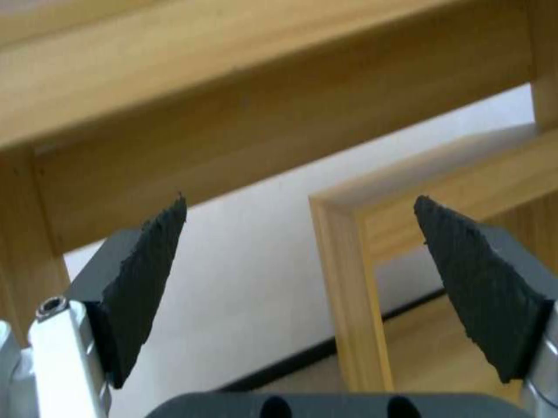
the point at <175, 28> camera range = 313 millimetres
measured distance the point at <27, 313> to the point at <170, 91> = 488 millimetres
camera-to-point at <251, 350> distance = 1007 millimetres
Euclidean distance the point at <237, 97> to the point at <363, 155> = 544 millimetres
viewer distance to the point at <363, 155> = 1032 millimetres
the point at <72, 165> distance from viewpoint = 644 millimetres
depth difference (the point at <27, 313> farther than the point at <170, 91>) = 211 millimetres
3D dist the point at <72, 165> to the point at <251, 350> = 698 millimetres
